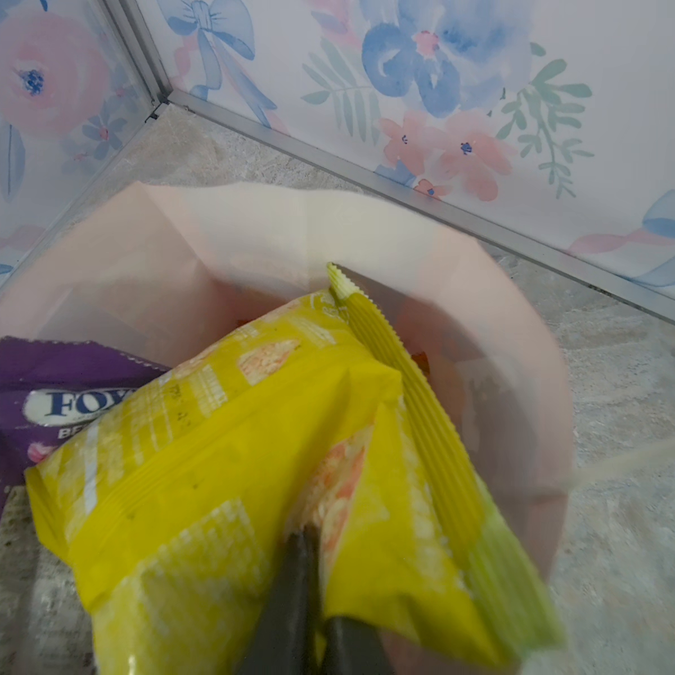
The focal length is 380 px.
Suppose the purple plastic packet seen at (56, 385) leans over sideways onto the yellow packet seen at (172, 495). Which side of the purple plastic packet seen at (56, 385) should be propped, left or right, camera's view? right
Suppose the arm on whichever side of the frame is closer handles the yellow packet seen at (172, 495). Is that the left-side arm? yes
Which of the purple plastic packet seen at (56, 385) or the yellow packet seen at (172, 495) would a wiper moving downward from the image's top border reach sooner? the purple plastic packet
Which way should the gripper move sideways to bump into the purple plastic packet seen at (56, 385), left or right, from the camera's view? left
